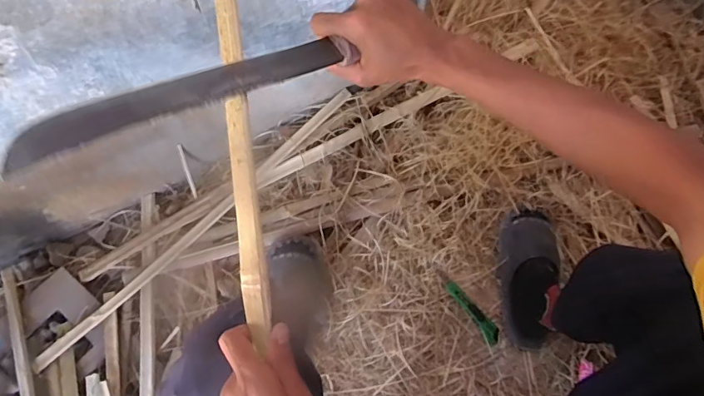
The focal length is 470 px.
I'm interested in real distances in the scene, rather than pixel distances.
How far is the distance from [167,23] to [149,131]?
28.2cm

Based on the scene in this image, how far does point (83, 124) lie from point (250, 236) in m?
0.15

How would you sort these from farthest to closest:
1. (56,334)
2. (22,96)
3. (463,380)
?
(56,334) → (463,380) → (22,96)

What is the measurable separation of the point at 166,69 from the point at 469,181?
607 millimetres

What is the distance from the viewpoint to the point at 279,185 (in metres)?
1.04

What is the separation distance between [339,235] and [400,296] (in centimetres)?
17.9

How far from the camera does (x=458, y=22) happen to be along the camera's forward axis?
1103 millimetres

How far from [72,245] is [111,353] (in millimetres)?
296

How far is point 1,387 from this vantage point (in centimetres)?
95.9

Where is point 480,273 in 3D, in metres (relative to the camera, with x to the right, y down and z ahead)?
(0.269, 0.157, 0.982)

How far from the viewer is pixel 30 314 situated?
0.99 m

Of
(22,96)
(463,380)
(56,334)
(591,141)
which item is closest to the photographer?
(591,141)

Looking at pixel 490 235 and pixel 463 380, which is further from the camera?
pixel 490 235

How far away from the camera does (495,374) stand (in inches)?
35.87

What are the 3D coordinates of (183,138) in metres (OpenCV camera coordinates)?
(-0.350, -0.124, 0.978)

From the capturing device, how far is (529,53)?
1053 millimetres

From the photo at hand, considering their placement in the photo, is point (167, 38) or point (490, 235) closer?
point (167, 38)

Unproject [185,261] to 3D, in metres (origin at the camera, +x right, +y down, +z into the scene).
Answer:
(-0.367, 0.140, 1.036)

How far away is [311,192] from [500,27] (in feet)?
1.94

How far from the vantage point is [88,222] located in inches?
41.71

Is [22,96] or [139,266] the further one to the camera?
[139,266]

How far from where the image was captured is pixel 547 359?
921 millimetres

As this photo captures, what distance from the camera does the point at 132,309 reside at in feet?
3.29
